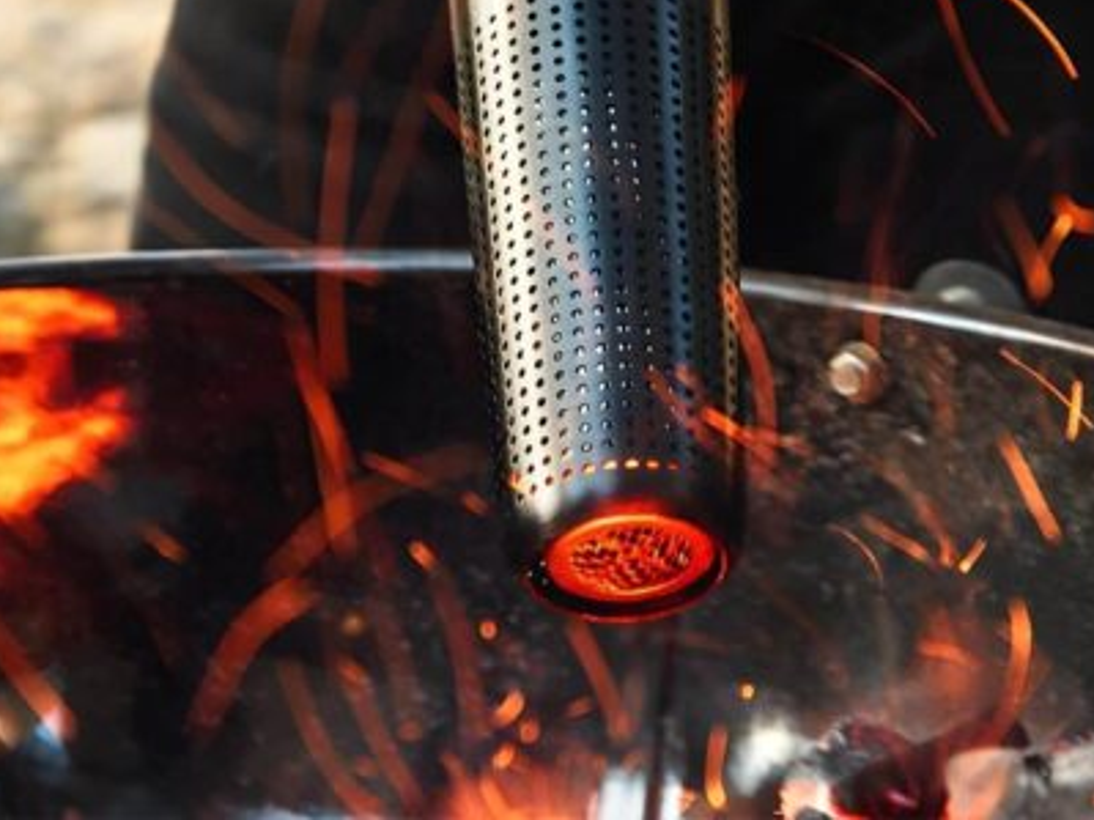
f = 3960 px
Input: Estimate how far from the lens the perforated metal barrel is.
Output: 1.09 metres or so.
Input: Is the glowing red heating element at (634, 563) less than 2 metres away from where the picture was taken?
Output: yes
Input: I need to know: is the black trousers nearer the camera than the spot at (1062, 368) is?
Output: no
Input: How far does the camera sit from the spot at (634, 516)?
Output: I'd estimate 1.08 metres.
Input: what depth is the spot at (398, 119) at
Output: Estimated at 1.49 metres.
